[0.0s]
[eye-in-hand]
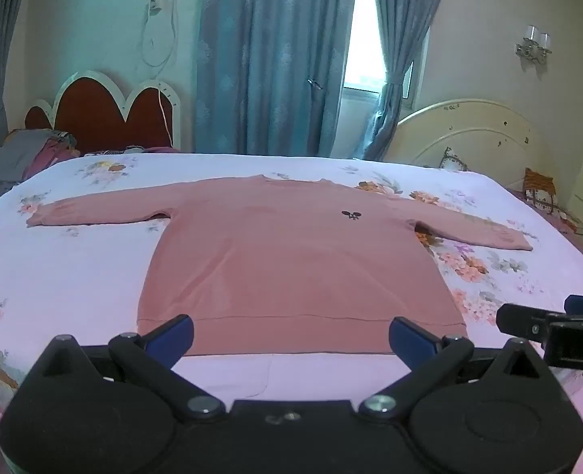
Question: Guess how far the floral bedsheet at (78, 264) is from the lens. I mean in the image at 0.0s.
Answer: 40.9 cm

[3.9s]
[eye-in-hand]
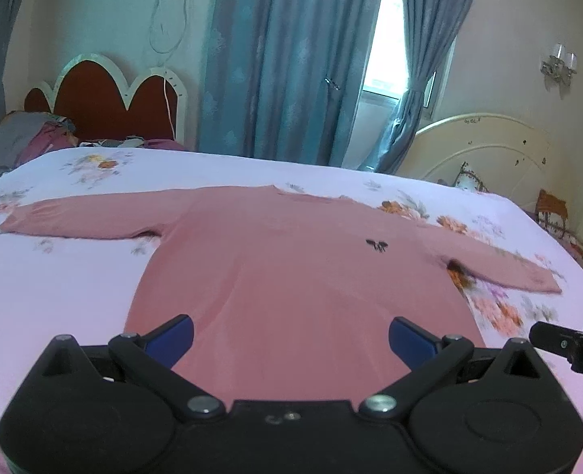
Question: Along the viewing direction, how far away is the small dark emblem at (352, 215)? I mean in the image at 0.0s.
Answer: 65.4 cm

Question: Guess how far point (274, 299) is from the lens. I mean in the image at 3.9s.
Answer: 38.3 cm

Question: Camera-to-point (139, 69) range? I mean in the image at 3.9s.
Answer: 141.7 cm

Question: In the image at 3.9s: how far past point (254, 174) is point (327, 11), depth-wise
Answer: 46.5 cm

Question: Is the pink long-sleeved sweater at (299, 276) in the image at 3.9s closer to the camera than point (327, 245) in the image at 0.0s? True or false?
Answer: True

